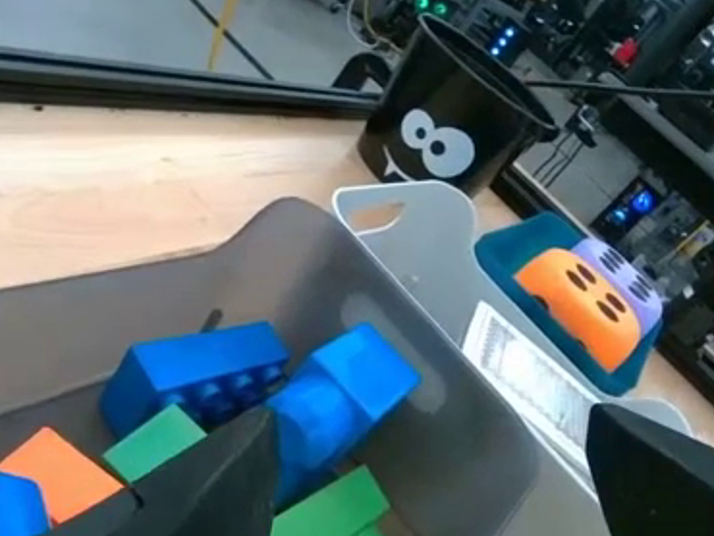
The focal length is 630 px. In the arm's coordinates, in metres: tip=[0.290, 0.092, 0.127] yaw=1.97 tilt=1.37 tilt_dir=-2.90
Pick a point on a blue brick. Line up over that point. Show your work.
Blue brick: pixel (209, 371)
Where the gripper would land: below the image
Offset right in the image: about -0.019 m
Offset up in the image: about 0.092 m
Image right, in the arm's axes = (cos(yaw), sin(yaw)) = (cos(1.97), sin(1.97)) = (-0.389, 0.921)
Image up, in the arm's axes = (-sin(yaw), cos(yaw)) = (-0.921, -0.389)
Move = offset right * image right + offset up * image up = -0.019 * (-0.389, 0.921) + 0.092 * (-0.921, -0.389) = (-0.077, -0.053) m
Goal = tip + move = (0.290, 0.092) + (-0.077, -0.053) = (0.213, 0.039) m
Length of the move = sqrt((-0.077)^2 + (-0.053)^2) = 0.093 m
Already lined up (within 0.02 m)? 0.093 >= 0.02, so no
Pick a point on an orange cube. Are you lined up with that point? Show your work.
Orange cube: pixel (47, 461)
Where the gripper would land: below the image
Offset right in the image: about -0.051 m
Offset up in the image: about 0.038 m
Image right, in the arm's axes = (cos(yaw), sin(yaw)) = (cos(1.97), sin(1.97)) = (-0.389, 0.921)
Image up, in the arm's axes = (-sin(yaw), cos(yaw)) = (-0.921, -0.389)
Move = offset right * image right + offset up * image up = -0.051 * (-0.389, 0.921) + 0.038 * (-0.921, -0.389) = (-0.015, -0.062) m
Goal = tip + move = (0.290, 0.092) + (-0.015, -0.062) = (0.275, 0.030) m
Length of the move = sqrt((-0.015)^2 + (-0.062)^2) = 0.064 m
Lined up (within 0.02 m)? 0.064 >= 0.02, so no
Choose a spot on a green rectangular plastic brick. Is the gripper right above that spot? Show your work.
Green rectangular plastic brick: pixel (166, 434)
Where the gripper would land: below the image
Offset right in the image: about -0.025 m
Offset up in the image: about 0.057 m
Image right, in the arm's axes = (cos(yaw), sin(yaw)) = (cos(1.97), sin(1.97)) = (-0.389, 0.921)
Image up, in the arm's axes = (-sin(yaw), cos(yaw)) = (-0.921, -0.389)
Move = offset right * image right + offset up * image up = -0.025 * (-0.389, 0.921) + 0.057 * (-0.921, -0.389) = (-0.043, -0.045) m
Goal = tip + move = (0.290, 0.092) + (-0.043, -0.045) = (0.247, 0.047) m
Length of the move = sqrt((-0.043)^2 + (-0.045)^2) = 0.062 m
Lined up (within 0.02 m)? 0.062 >= 0.02, so no
